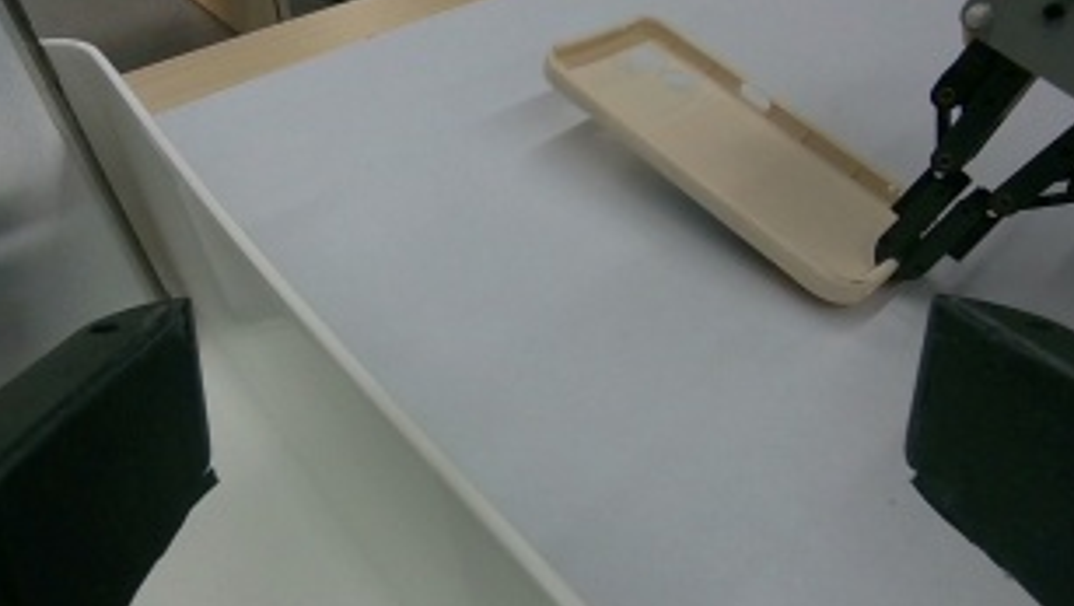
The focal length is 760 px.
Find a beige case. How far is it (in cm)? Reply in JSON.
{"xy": [781, 183], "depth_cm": 31.7}
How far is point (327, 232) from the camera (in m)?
0.32
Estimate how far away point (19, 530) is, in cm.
6.1
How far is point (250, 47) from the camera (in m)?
0.49
